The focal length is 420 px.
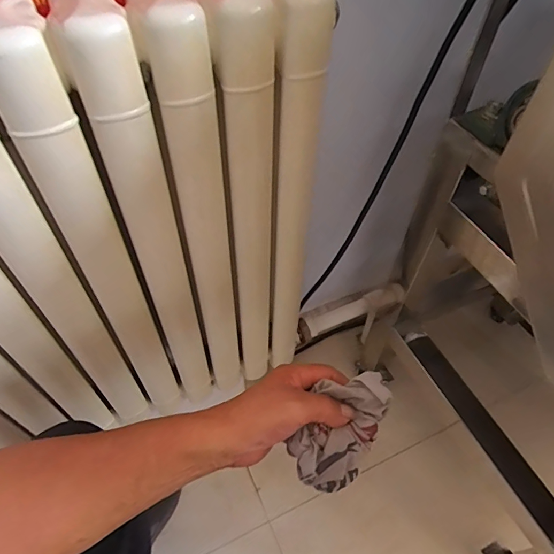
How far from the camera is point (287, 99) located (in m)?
0.40

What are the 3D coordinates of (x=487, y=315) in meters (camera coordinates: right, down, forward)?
(0.554, 0.100, 1.093)

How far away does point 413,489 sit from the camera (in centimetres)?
84.7

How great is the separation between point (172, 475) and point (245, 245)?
0.28 meters

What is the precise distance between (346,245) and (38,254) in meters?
0.45

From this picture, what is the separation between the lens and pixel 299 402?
1.196 ft

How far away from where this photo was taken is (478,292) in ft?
2.77

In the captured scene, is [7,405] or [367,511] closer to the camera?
[7,405]

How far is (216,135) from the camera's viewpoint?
0.40 meters

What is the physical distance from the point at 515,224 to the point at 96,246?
41.8 centimetres

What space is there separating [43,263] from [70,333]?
0.11 meters

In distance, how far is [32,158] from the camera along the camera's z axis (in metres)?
0.35

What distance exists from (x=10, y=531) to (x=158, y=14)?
0.40m

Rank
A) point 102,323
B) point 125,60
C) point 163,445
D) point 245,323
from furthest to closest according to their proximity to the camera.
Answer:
point 245,323, point 102,323, point 163,445, point 125,60

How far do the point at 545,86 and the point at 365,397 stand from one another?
0.29 m

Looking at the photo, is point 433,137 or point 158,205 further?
point 433,137

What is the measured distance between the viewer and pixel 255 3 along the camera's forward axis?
333 mm

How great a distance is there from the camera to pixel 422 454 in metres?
0.89

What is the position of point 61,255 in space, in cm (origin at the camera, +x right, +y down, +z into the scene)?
(-23.3, -2.3, 45.0)

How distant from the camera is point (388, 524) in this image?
2.637ft

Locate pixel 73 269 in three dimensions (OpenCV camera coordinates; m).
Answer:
(-0.229, -0.008, 0.469)

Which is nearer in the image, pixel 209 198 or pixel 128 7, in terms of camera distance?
pixel 128 7

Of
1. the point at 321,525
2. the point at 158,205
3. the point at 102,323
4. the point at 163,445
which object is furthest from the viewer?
the point at 321,525
